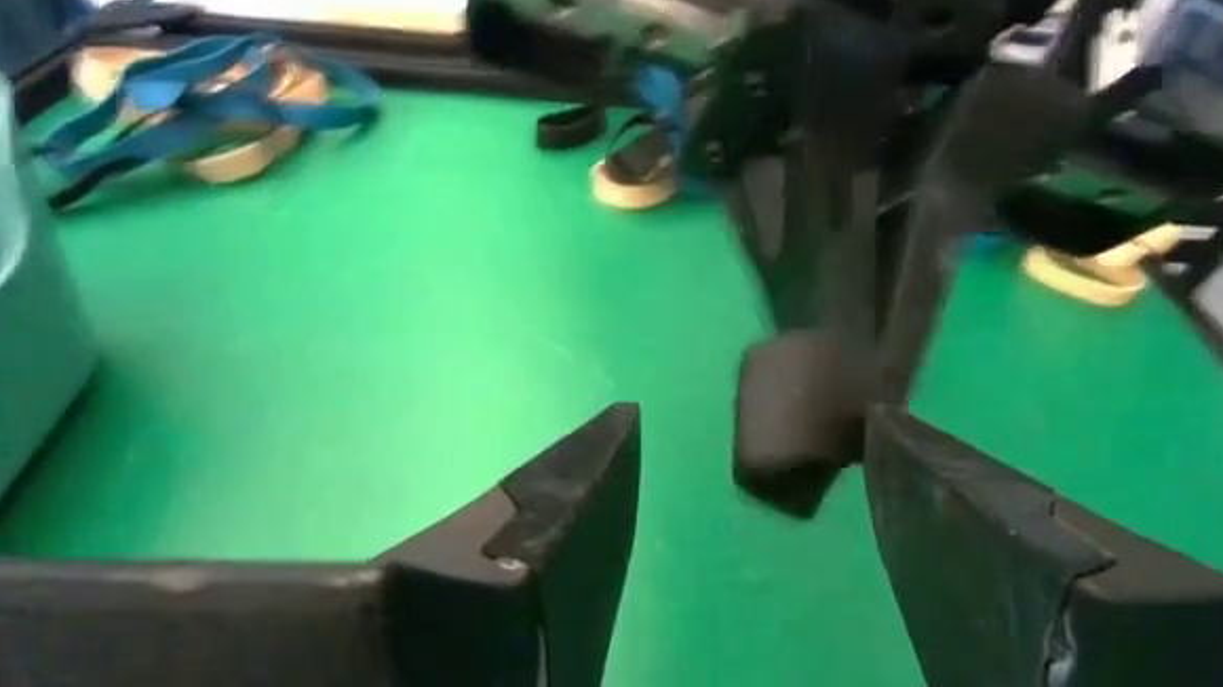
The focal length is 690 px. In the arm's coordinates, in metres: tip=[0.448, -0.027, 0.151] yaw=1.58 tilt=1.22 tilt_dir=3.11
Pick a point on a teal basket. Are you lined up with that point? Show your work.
Teal basket: at (43, 321)
Spot straight below the gripper: below the image
Offset right in the image ≈ -0.231 m
Offset up in the image ≈ 0.112 m
Image right, in the arm's axes = (cos(yaw), sin(yaw)) = (cos(1.58), sin(1.58)) = (-0.009, 1.000)
Image up, in the arm's axes = (-sin(yaw), cos(yaw)) = (-1.000, -0.009)
Move = offset right · image right + offset up · image up = -0.231 · (-0.009, 1.000) + 0.112 · (-1.000, -0.009) = (-0.110, -0.232) m
New position = tip + move = (0.448, -0.027) + (-0.110, -0.232) = (0.338, -0.259) m
Length of the move = √((-0.110)² + (-0.232)²) = 0.257 m
Lined up (within 0.02 m)? 0.257 ≥ 0.02, so no
